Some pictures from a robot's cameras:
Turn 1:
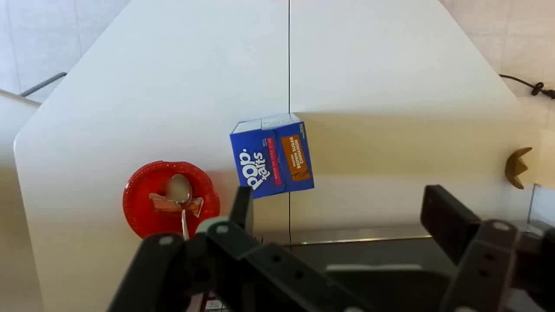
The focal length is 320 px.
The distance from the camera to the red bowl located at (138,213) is 514 millimeters.
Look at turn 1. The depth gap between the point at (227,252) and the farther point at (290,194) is 459 millimeters.
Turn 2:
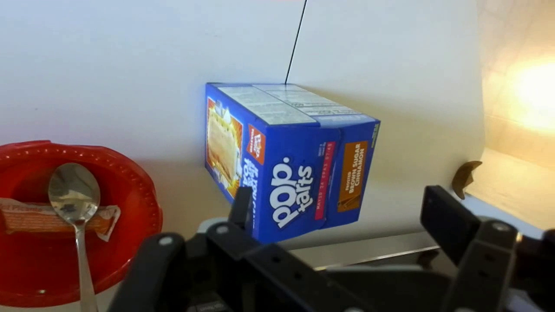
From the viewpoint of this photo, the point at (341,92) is 382 millimeters away.
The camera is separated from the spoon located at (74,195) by 261 millimeters.
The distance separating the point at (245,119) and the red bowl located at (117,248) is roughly 181 millimeters.
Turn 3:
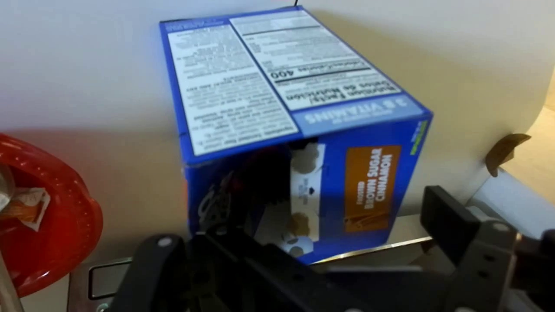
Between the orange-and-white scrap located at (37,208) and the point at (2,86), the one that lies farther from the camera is the orange-and-white scrap located at (37,208).
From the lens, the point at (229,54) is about 161 millimeters away.
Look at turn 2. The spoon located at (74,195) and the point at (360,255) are 343 millimeters apart.
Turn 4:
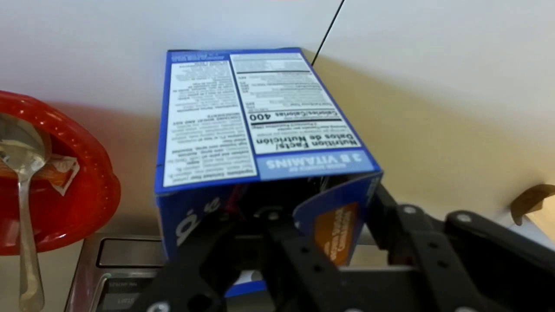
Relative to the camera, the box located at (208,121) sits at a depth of 147 millimeters.
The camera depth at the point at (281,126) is 145 millimeters.
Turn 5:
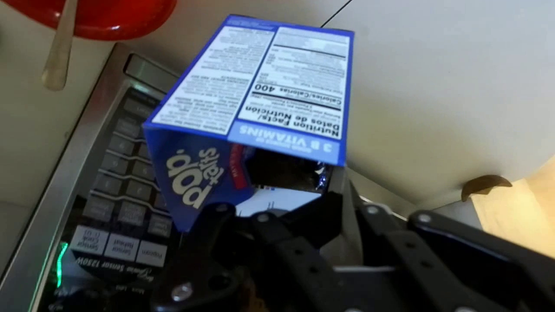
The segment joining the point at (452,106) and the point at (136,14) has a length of 349 millimeters.
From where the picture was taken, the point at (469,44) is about 314 millimeters away.
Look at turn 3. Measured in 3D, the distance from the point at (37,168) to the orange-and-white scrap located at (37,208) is 74 millimeters.
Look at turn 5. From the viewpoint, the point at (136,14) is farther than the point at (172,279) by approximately 152 millimeters.
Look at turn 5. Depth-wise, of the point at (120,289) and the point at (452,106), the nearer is the point at (120,289).
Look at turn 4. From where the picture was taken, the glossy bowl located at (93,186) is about 227 millimeters away.
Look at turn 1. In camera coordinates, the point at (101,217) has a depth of 558 millimeters.
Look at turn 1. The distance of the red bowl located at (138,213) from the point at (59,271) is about 218 millimeters.
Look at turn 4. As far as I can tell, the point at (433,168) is 369 millimeters from the camera.
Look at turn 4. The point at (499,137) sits 358 millimeters from the camera.
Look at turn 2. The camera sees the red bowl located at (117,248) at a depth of 292 millimeters.
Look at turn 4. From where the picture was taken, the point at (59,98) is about 223 millimeters away.
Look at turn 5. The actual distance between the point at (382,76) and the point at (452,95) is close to 93 millimeters.
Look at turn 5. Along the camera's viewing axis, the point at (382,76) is 347 millimeters out.
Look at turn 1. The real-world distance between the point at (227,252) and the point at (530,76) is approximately 1658 millimeters.
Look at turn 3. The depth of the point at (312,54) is 163 millimeters.
